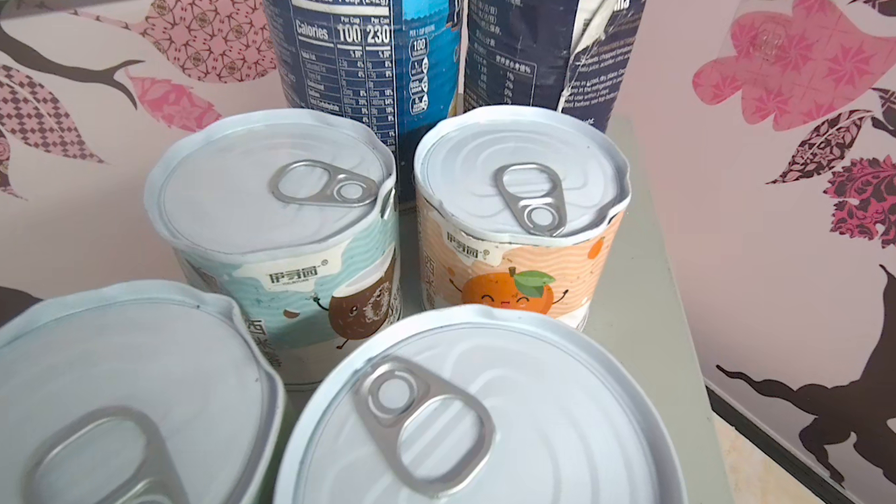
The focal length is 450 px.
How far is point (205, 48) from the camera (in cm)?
36.7
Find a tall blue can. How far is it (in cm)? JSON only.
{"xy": [360, 15], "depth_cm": 16.2}
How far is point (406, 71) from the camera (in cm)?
18.0
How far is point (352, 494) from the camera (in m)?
0.08
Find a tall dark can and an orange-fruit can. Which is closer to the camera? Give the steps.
Tall dark can: pixel (557, 15), depth ~ 16.5 cm
Orange-fruit can: pixel (522, 218), depth ~ 14.0 cm
Comparison: 14.0 < 16.5
Closer to the camera: orange-fruit can
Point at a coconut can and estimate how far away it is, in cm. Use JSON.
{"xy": [270, 238], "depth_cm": 12.7}
